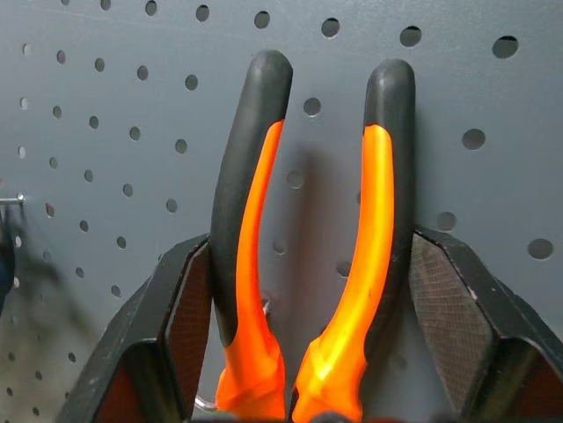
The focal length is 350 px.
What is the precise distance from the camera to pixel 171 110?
0.426ft

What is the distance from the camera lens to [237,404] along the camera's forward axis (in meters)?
0.09

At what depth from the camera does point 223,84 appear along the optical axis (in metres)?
0.12

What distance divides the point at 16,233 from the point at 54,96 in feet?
0.25

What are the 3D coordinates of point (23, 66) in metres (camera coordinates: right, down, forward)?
(-0.121, -0.070, 0.161)

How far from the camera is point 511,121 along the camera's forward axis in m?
0.09

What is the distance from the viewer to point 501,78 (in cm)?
9.1

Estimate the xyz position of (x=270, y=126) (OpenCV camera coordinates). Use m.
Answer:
(-0.002, -0.021, 0.083)

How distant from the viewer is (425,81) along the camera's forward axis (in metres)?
0.10

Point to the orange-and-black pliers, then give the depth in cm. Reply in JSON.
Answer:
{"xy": [251, 229], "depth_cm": 8.4}

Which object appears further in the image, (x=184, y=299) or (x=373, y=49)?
(x=373, y=49)

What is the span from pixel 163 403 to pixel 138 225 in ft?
0.30

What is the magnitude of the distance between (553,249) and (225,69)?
11.4cm

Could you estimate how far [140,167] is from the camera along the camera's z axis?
13.9 cm

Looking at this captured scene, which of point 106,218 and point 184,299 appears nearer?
point 184,299

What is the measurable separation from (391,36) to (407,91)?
2.5 cm

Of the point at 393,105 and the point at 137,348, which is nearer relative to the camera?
the point at 137,348

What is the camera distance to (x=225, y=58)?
12.0cm
